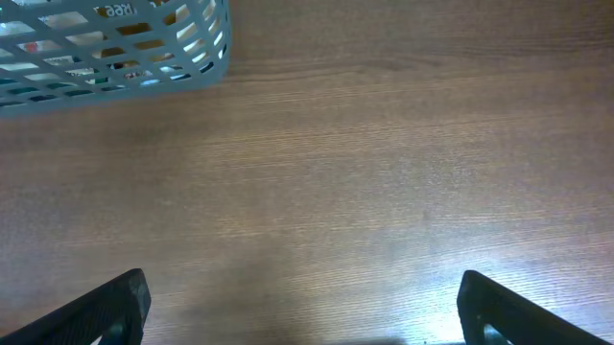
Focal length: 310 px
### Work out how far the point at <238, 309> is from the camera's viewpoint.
32.6 centimeters

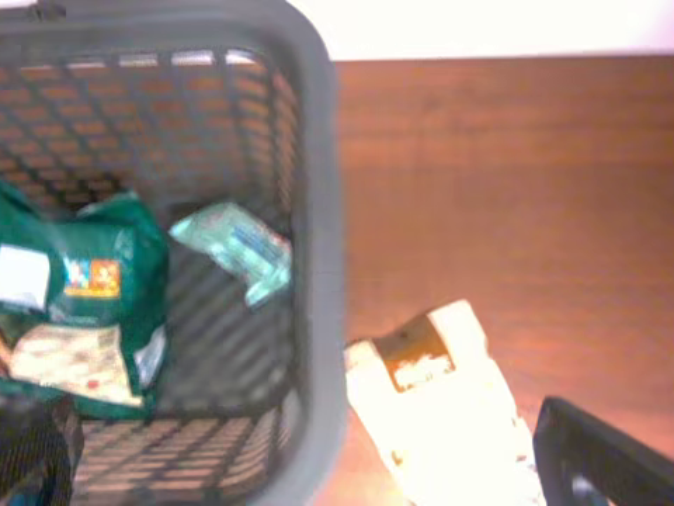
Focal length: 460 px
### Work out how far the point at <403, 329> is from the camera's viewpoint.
49.3 centimeters

